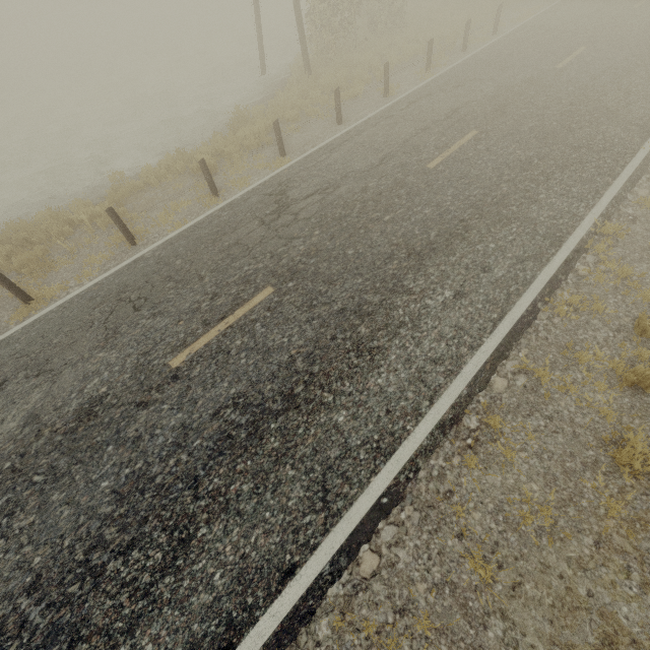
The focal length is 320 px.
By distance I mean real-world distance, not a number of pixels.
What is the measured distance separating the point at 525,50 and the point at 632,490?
15.4 m

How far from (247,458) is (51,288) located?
6.63m

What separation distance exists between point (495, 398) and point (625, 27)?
55.2 feet

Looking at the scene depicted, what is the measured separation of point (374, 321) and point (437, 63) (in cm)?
1334

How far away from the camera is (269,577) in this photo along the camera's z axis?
11.8 ft

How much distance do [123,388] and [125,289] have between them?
2.59 meters

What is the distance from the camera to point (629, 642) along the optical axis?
3074 mm

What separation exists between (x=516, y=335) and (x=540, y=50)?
13.3 m

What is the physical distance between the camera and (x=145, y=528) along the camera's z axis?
4.00 m

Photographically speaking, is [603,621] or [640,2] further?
[640,2]

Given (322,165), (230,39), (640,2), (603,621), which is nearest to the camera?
(603,621)

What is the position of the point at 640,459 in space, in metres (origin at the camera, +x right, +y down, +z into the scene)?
(3.41, 1.46, 3.52)

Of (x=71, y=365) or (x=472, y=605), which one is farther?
(x=71, y=365)

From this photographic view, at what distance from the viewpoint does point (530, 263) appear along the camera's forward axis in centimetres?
587

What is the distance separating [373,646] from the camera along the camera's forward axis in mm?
3285

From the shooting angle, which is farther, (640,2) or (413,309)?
(640,2)

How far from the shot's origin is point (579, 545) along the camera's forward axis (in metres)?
3.54

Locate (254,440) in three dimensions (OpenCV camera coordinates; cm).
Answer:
(-98, 159, 450)

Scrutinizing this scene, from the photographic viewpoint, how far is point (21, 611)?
364 centimetres

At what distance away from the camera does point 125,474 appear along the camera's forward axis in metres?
4.41

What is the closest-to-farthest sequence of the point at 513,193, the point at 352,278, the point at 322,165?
the point at 352,278 < the point at 513,193 < the point at 322,165

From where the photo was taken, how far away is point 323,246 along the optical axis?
677cm
